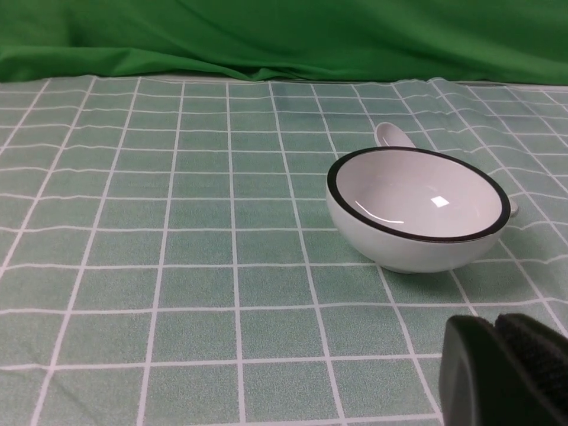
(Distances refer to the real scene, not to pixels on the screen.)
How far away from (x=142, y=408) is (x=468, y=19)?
0.56 metres

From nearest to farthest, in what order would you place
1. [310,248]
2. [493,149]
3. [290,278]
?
[290,278] < [310,248] < [493,149]

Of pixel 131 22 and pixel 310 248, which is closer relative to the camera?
pixel 310 248

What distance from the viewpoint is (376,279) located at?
349 millimetres

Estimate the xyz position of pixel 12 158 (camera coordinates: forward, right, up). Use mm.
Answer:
(442, -223, 45)

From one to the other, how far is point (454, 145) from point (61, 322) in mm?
379

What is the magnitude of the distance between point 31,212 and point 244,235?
0.503 ft

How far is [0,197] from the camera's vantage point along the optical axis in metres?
0.40

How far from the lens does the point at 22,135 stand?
0.47m

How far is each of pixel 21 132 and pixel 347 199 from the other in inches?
12.19

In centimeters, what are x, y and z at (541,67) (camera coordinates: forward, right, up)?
(65.5, 31.2, 17.7)

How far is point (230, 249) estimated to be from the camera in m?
0.36

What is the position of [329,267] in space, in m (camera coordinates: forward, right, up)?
(0.356, 0.031, -0.036)

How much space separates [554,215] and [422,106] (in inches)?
8.23

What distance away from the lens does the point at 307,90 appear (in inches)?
23.71

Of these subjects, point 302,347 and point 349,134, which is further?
point 349,134

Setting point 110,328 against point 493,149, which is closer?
point 110,328

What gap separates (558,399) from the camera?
0.283 ft

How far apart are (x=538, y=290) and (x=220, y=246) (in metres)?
0.21

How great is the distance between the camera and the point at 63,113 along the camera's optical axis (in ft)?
1.69

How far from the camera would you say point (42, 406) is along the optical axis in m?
0.26

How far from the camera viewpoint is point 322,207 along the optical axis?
414 mm

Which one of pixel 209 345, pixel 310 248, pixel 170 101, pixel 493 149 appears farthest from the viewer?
pixel 170 101
